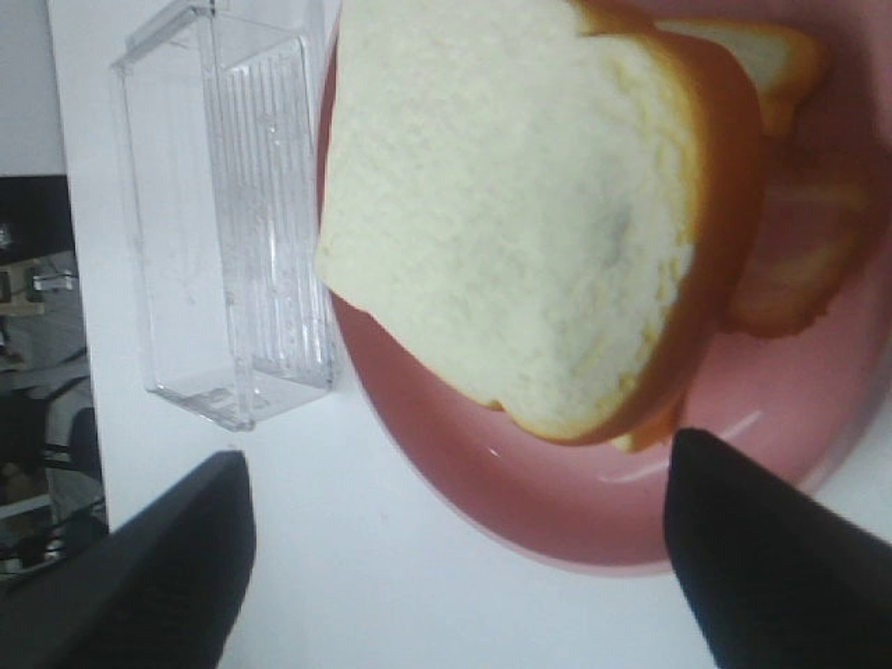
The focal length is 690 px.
Ignoring left-right and up-down, how far ahead of the fingers along the gripper's axis is the bread slice near (785, 62)? In millimetres, please.

49 millimeters

Alignment to the bread slice near (785, 62), two components please: lateral and vertical. In millimetres, please.

70 millimeters to the right / 68 millimeters up

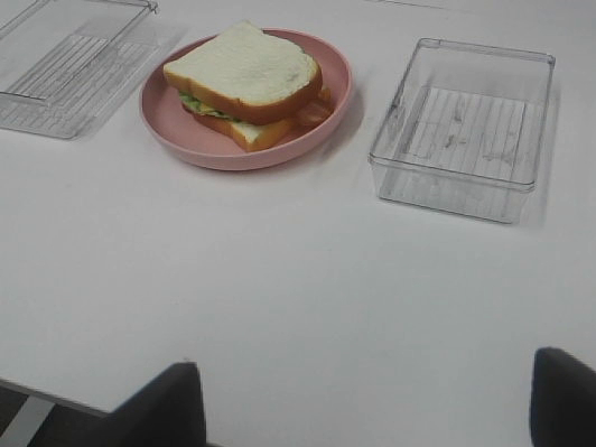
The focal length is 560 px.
Ignoring left-right and up-down, how far ahead of the fingers along the gripper's axis is the bread slice near (250, 73)? In millimetres, please.

437 millimeters

Alignment to the bread slice near (250, 73), two components please: lateral and vertical. In millimetres, please.

89 millimeters to the left / 39 millimeters up

